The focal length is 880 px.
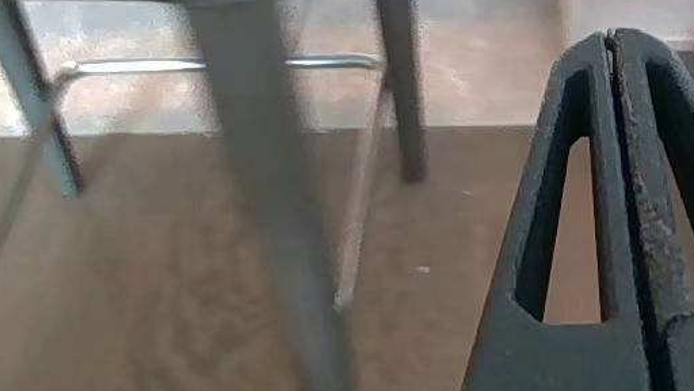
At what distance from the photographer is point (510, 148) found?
41.62 inches

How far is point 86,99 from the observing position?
3.971ft

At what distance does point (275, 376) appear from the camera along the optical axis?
89.1cm

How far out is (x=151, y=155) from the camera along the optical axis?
44.19 inches

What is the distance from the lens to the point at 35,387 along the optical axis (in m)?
0.92

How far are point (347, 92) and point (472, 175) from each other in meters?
0.22

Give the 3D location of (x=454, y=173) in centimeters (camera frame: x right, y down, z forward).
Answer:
(13.0, -2.6, 103.9)

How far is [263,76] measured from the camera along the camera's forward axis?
41.5 cm

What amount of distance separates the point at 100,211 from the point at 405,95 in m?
0.39

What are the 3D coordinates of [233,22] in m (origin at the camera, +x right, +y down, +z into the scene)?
(-0.048, -0.076, 0.394)

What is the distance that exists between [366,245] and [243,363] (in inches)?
6.95

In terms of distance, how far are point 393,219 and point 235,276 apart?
17.8 centimetres

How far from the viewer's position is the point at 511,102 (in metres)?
1.11

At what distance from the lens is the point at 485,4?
1260 millimetres

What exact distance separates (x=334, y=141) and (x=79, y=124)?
32.4 cm

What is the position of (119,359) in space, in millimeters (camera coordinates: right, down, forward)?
(-210, 154, 930)

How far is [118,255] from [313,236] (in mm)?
576

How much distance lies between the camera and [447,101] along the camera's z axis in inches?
44.36
